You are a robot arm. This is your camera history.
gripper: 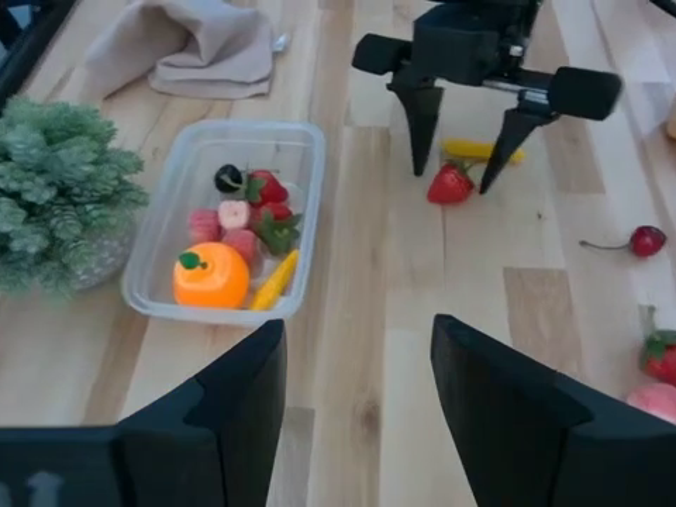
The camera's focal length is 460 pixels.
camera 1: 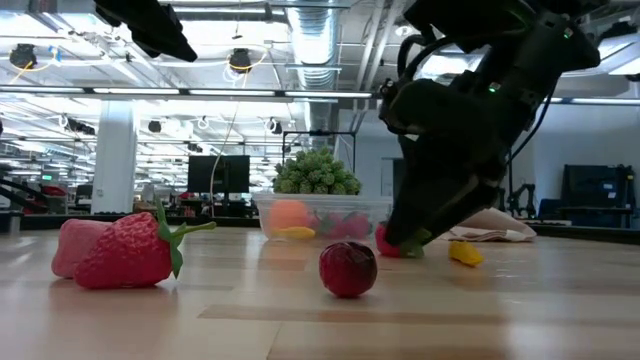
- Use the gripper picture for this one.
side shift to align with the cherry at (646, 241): 230 millimeters to the right.
